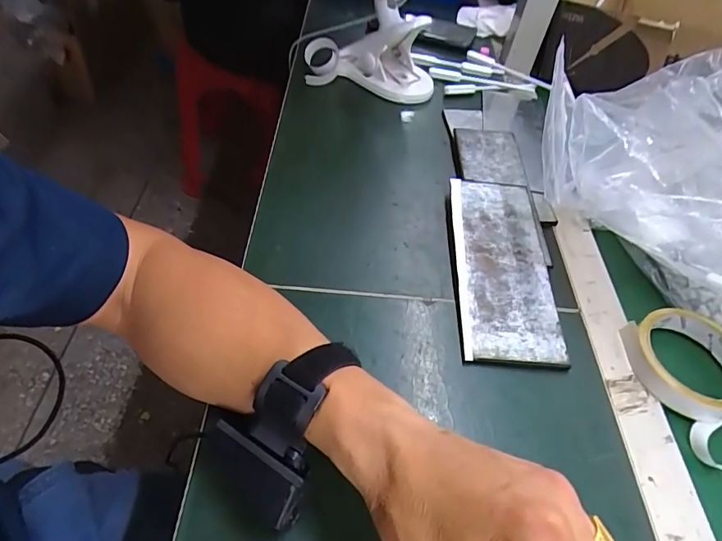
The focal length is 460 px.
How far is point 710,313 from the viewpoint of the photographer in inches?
15.92

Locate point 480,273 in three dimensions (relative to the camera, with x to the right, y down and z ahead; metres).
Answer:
(0.106, 0.003, 0.409)

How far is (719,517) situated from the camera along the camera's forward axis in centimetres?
31.1

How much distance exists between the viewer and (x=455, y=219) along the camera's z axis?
45.3cm

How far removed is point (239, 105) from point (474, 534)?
1139 millimetres

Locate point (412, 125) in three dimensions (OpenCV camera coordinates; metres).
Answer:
(0.066, -0.187, 0.587)

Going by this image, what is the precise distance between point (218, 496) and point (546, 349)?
26.4cm

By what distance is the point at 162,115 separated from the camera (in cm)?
141.4

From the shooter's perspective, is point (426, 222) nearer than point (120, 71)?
Yes

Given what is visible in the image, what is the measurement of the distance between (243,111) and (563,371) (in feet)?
3.358

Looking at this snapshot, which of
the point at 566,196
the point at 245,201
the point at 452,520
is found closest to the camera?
the point at 452,520

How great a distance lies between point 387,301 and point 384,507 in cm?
19.9

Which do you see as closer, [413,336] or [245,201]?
[413,336]

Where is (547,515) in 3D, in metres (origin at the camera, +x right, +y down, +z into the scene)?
(0.072, 0.095, 0.177)

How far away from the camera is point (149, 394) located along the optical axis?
1.029m

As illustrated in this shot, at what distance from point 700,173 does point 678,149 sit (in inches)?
1.10

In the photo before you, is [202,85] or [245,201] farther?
[245,201]

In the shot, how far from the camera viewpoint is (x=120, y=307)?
0.316 metres

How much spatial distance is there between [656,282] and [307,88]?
45.7cm

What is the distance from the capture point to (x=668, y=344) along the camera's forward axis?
15.82 inches

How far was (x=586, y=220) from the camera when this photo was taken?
0.478 m

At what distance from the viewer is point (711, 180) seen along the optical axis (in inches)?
15.79

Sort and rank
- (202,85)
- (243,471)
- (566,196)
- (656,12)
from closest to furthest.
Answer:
(243,471) < (566,196) < (656,12) < (202,85)
